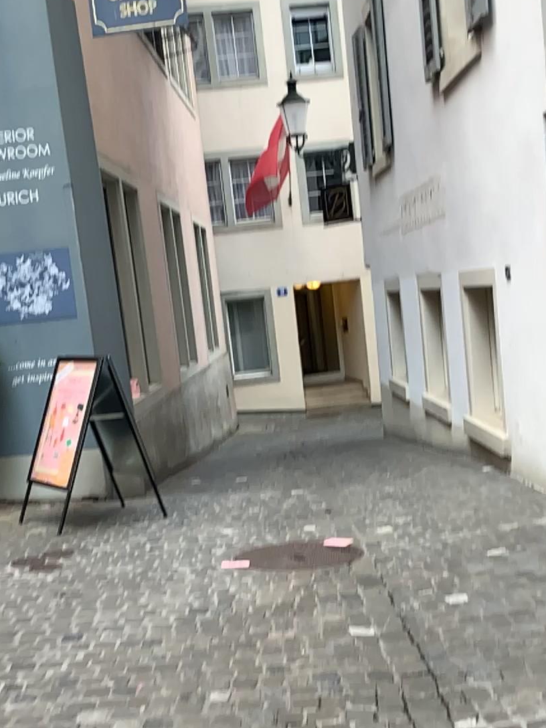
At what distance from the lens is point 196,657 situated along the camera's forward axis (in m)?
4.16

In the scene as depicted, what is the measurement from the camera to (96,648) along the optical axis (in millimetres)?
4343

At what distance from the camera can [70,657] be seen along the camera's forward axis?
13.9ft

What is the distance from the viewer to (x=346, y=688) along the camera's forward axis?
3750 mm
